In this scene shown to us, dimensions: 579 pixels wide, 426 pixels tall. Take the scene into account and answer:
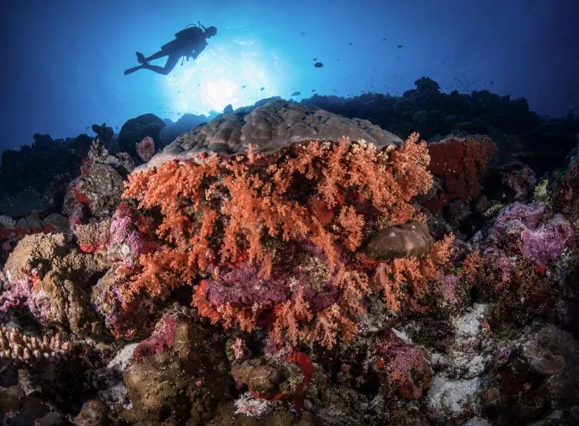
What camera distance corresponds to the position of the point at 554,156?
8297 mm

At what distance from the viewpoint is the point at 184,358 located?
3.25 metres

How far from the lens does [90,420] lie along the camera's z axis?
120 inches

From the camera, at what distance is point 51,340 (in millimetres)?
3746

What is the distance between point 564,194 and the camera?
425 centimetres

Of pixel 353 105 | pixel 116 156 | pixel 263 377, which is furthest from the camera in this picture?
pixel 353 105

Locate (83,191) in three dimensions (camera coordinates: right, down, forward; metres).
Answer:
(-4.28, -0.44, 5.91)

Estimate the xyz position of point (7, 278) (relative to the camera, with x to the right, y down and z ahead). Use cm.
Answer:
(-402, 94, 405)

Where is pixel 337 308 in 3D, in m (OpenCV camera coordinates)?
(0.62, 1.22, 3.63)

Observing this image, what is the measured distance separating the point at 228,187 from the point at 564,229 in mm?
4644

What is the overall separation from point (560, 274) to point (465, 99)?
1199 centimetres

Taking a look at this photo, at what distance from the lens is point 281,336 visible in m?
3.65

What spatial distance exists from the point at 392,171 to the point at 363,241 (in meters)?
0.96

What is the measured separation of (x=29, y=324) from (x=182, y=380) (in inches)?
105

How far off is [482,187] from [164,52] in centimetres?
2742

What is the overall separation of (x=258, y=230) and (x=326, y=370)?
7.08ft

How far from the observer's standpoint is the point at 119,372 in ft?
12.4

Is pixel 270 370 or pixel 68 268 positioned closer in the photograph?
pixel 270 370

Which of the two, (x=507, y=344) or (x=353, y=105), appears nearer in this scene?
(x=507, y=344)

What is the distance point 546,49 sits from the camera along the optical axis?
75.6 metres

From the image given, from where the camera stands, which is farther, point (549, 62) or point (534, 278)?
point (549, 62)

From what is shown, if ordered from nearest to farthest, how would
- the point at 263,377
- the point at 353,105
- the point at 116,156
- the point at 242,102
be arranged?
the point at 263,377 → the point at 116,156 → the point at 353,105 → the point at 242,102

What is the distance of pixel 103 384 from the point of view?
3721 millimetres
